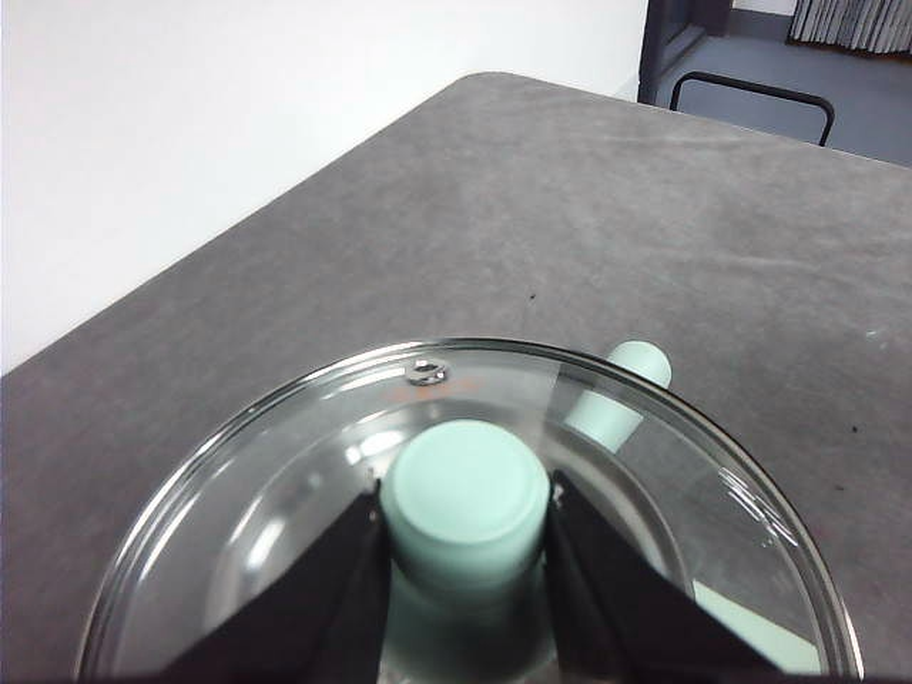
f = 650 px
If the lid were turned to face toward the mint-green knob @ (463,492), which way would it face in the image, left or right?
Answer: right
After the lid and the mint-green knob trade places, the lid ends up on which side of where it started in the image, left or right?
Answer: right
